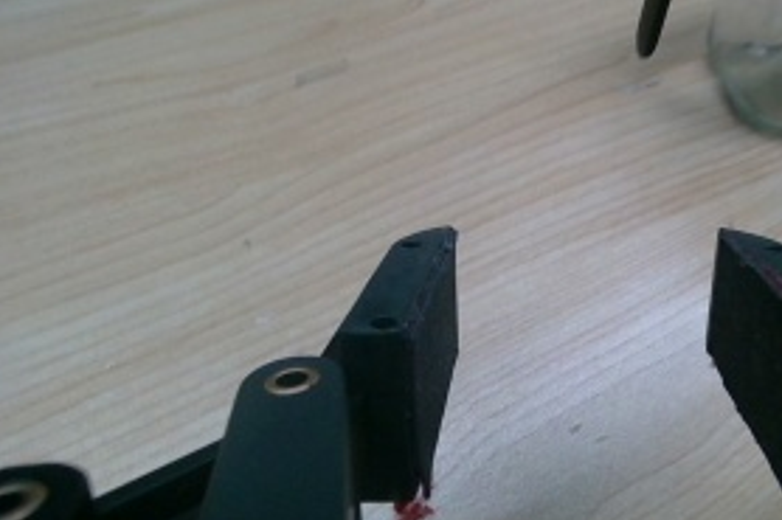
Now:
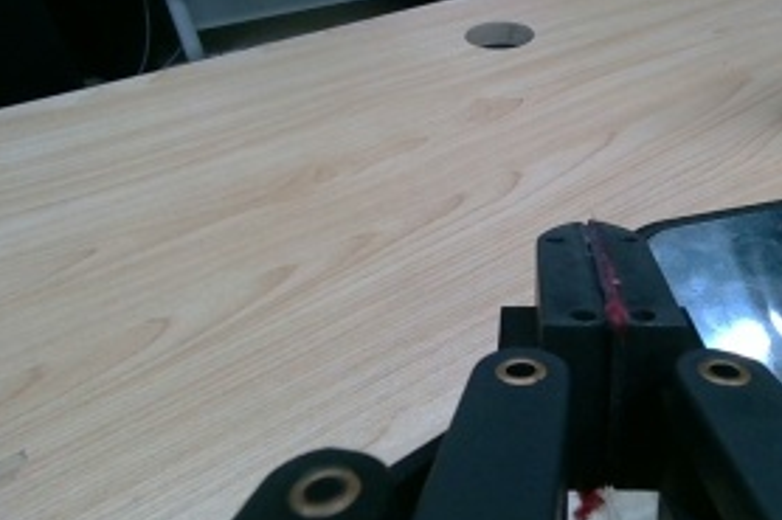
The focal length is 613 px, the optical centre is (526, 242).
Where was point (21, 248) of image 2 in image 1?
out of view
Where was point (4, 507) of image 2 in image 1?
[344, 85]
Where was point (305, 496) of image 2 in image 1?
on the gripper
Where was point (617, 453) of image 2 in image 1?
on the gripper
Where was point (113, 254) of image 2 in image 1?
out of view
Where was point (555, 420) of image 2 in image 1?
on the gripper
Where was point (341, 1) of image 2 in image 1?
out of view
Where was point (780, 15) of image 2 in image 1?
out of view
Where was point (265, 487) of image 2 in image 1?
on the gripper
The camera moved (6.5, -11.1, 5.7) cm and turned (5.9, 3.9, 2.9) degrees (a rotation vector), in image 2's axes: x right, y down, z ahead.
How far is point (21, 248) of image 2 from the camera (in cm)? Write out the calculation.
Match in image 1: out of view, so can't triangulate
Estimated depth ≈ 26.6 cm
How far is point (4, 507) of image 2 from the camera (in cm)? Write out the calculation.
Match in image 1: (344, 85)
Lens distortion: small
Corrected for the turn = (344, 85) rotated by (-5.9, -3.9, -2.9) degrees = (296, 158)
Parallax in y = 158 - 507 = -349 px
Pixels from centre = 158 - 242 = -84 px
Depth = (focal length * move down - pixels from centre * move ahead) / parallax = (613 * (-11.1) - (-84) * 5.7) / (-349) = (-6804.3 - (-478.8)) / (-349) = -6325.5 / (-349) = 18.1 cm
